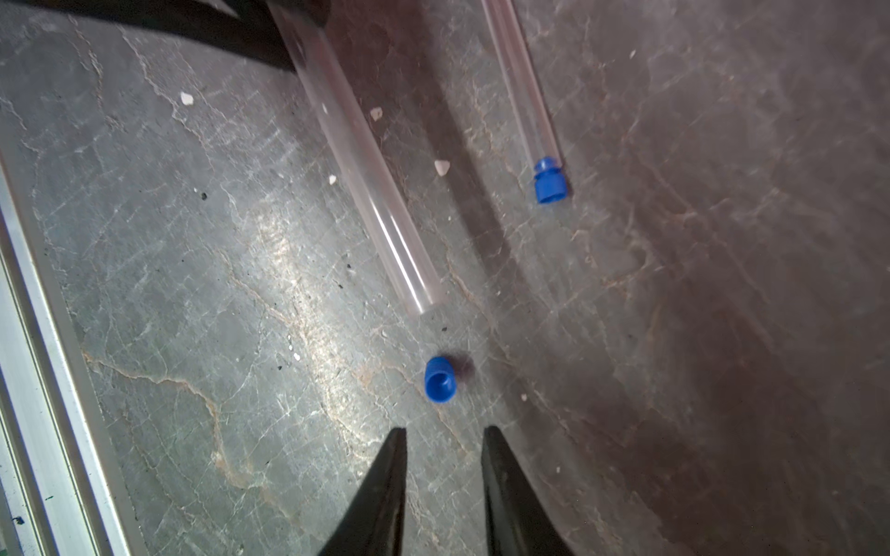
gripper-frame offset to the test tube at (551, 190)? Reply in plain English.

The hand-frame displacement from the fingertips to the test tube at (551, 190) is 56 mm right, 52 mm up and 98 mm forward.

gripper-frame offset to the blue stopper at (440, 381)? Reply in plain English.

In the gripper frame, the offset from the fingertips to the blue stopper at (440, 381) is 1 mm left, 33 mm down and 61 mm forward.

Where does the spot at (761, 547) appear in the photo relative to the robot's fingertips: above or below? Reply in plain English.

In the photo, the spot at (761, 547) is below the robot's fingertips.

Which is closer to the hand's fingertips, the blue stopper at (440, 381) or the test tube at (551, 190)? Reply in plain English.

Of the test tube at (551, 190) and the blue stopper at (440, 381), the fingertips are closer to the blue stopper.

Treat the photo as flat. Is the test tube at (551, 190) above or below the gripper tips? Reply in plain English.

In the photo, the test tube at (551, 190) is above the gripper tips.

